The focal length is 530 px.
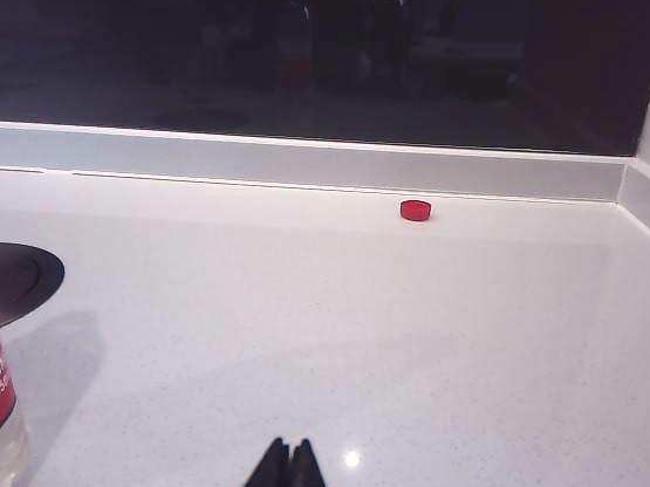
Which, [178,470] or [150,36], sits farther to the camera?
[150,36]

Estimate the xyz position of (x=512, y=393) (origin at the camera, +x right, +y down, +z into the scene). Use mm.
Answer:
(109, 88, 307)

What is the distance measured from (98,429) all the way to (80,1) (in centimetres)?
51.0

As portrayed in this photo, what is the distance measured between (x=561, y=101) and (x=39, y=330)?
0.592 metres

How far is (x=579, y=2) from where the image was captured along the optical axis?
59.0 centimetres

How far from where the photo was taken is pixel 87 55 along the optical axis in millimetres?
621

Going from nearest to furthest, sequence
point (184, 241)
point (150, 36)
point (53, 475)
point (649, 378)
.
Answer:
point (53, 475) < point (649, 378) < point (184, 241) < point (150, 36)

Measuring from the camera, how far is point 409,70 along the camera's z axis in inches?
24.43

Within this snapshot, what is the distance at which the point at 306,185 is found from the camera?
25.88 inches

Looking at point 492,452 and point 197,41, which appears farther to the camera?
point 197,41

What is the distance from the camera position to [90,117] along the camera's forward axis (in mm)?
650

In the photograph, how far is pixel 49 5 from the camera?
60.1cm

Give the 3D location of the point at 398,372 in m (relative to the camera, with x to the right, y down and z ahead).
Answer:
(0.045, 0.079, 0.321)

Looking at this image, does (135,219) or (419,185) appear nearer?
(135,219)

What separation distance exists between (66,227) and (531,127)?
1.726ft

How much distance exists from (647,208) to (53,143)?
0.685 meters

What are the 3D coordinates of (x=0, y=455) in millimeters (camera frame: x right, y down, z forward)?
(-131, 86, 218)

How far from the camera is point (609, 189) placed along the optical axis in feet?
2.146

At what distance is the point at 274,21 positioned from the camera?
60.1 cm

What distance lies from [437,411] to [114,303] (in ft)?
0.768

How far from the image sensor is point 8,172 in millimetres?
648

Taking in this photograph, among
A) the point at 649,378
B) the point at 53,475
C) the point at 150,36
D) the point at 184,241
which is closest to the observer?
the point at 53,475

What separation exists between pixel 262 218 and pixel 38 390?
29.6 cm
